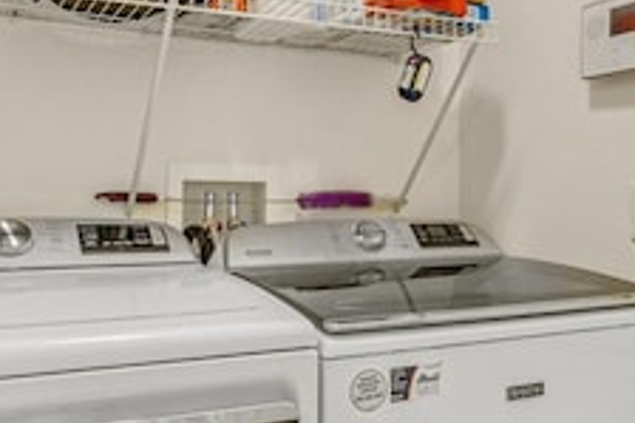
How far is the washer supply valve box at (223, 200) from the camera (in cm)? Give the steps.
Opposite edges: (180, 202), (267, 204)
True span ≈ 20.2 cm
Span in pixels = √((267 - 180)² + (204 - 202)²) = 87 px
Focal length ≈ 830 px
Distance = focal length · true span / span in pixels = 830 · 20.2 / 87 = 192.7 cm
